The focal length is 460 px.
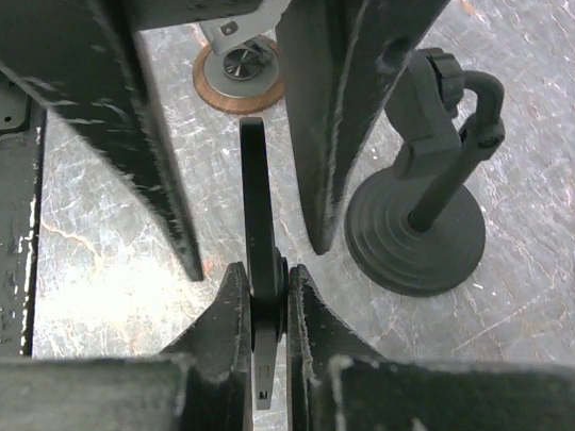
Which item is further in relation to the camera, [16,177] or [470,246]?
[16,177]

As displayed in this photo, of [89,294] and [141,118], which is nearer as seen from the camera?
[141,118]

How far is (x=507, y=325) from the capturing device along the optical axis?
35.4 centimetres

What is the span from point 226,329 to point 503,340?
32.1 centimetres

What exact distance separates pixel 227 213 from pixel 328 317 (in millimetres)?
294

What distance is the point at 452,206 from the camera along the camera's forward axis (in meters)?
0.373

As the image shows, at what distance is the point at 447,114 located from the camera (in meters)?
0.192

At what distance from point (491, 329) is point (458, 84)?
22.3 cm

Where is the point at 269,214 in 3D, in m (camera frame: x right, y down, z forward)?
(-0.005, 0.000, 0.129)

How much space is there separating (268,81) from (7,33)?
0.376 m

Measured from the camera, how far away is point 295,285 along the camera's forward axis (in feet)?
0.395

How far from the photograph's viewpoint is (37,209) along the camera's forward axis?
384 millimetres

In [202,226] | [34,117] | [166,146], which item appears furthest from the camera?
[34,117]

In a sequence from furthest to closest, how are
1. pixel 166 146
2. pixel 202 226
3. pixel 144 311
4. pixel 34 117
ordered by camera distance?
pixel 34 117 → pixel 202 226 → pixel 144 311 → pixel 166 146

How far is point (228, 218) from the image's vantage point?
38.3 centimetres

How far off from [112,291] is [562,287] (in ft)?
1.167

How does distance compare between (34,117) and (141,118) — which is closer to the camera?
(141,118)

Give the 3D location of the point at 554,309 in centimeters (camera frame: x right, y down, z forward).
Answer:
(20.8, 7.3, 36.0)

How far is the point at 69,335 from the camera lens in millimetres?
343

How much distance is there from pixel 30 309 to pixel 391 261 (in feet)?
0.926

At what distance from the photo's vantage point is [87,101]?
8.3 centimetres

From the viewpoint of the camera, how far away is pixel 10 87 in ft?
1.373

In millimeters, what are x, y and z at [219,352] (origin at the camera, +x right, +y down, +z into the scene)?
(-12, 23, 78)
